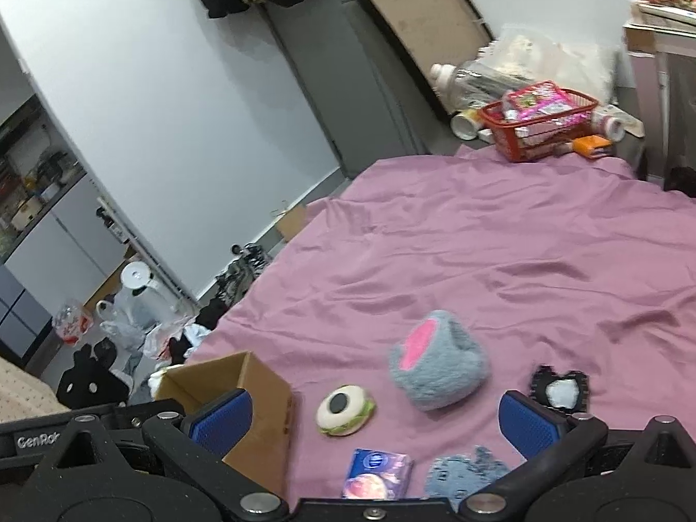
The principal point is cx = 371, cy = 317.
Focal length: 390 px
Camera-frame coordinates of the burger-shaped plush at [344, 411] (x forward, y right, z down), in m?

(0.377, -0.030, 0.113)

